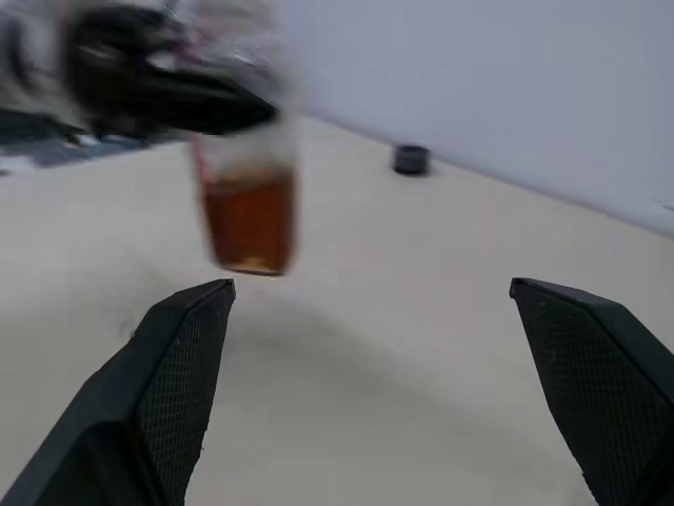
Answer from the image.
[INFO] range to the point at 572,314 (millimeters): 78
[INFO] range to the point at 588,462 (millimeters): 72
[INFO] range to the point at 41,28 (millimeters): 200
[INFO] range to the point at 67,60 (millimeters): 197
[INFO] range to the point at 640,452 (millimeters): 60
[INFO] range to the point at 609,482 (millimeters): 67
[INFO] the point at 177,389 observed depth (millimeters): 68
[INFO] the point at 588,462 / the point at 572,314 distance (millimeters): 26
